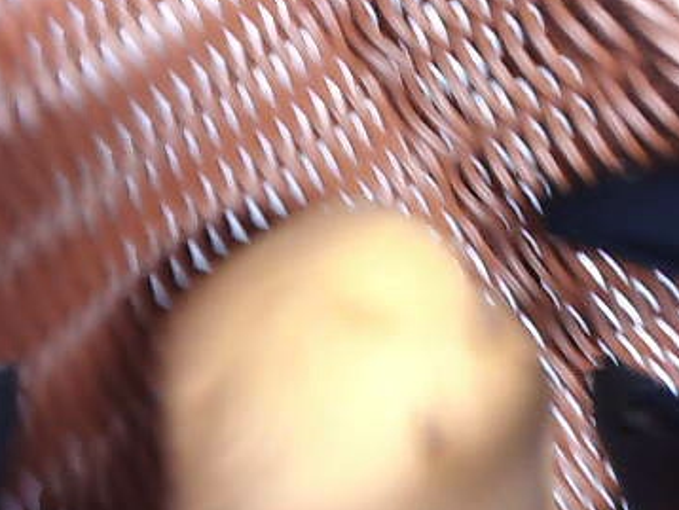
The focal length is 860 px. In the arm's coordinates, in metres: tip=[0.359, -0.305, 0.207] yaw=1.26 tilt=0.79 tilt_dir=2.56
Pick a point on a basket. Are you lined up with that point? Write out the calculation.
Basket: pixel (67, 46)
Going straight down, the gripper lands at: (308, 389)
Offset right in the image ~ -0.043 m
Offset up in the image ~ 0.061 m
Image right, in the arm's axes = (cos(yaw), sin(yaw)) = (cos(1.26), sin(1.26)) = (0.306, 0.952)
Image up, in the arm's axes = (-sin(yaw), cos(yaw)) = (-0.952, 0.306)
Move = offset right * image right + offset up * image up = -0.043 * (0.306, 0.952) + 0.061 * (-0.952, 0.306) = (-0.071, -0.022) m
Goal = tip + move = (0.359, -0.305) + (-0.071, -0.022) = (0.288, -0.327) m
Distance to move = sqrt((-0.071)**2 + (-0.022)**2) = 0.074 m
Lined up (within 0.02 m)? 0.074 >= 0.02, so no
